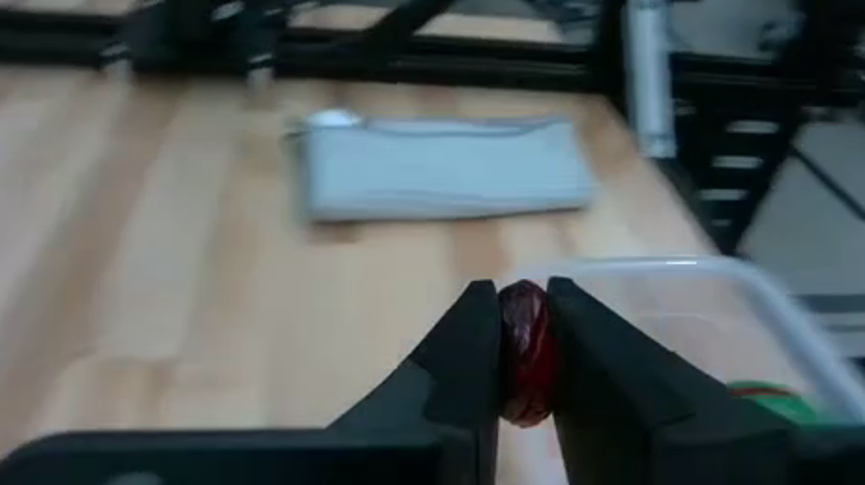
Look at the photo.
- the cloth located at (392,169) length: 19.2 centimetres
